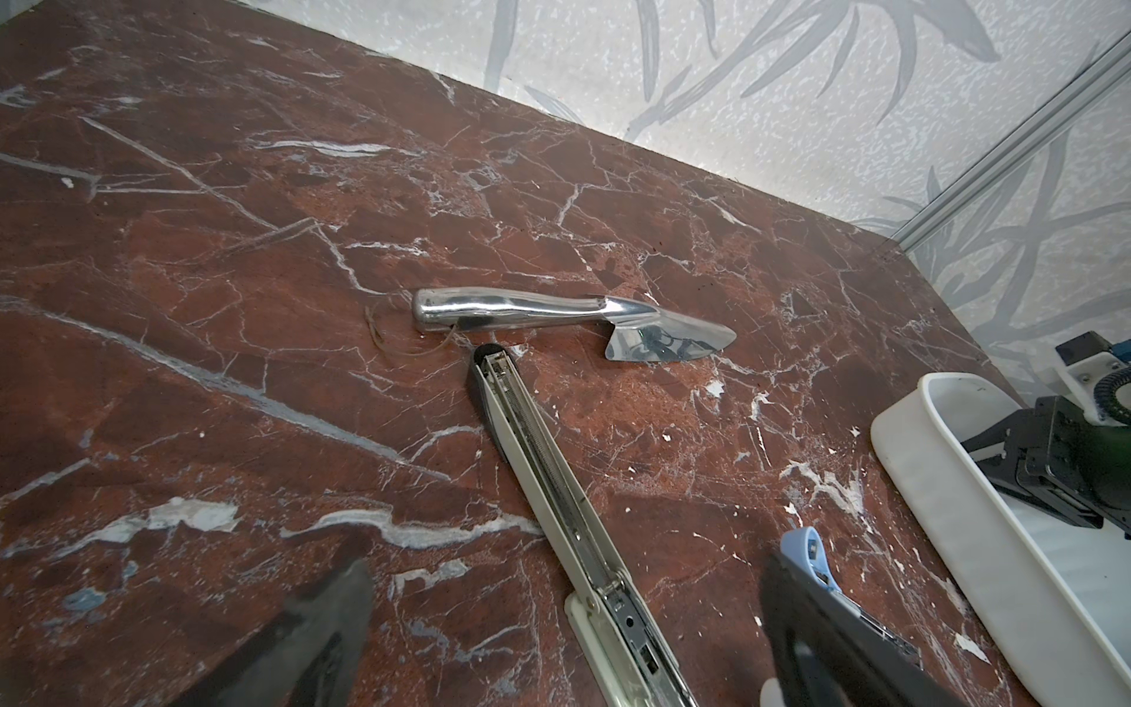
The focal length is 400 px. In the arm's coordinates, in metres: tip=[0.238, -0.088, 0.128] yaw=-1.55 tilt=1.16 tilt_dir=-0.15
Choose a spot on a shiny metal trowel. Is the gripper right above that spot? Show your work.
Shiny metal trowel: at (654, 334)
Spot straight below the gripper: (463, 634)
Error right in the image ≈ 0.121 m
Error up in the image ≈ 0.191 m
Image right, in the arm's axes = (cos(yaw), sin(yaw)) = (cos(-1.55), sin(-1.55)) = (0.021, -1.000)
Image up, in the arm's axes = (-sin(yaw), cos(yaw)) = (1.000, 0.021)
Move = error right · image right + error up · image up = 0.121 · (0.021, -1.000) + 0.191 · (1.000, 0.021) = (0.194, -0.117) m
New position = tip + move = (0.238, -0.088) + (0.194, -0.117) = (0.432, -0.205) m
Length of the move = √(0.194² + (-0.117)²) = 0.227 m
Lined up (within 0.02 m)? 0.227 ≥ 0.02, so no
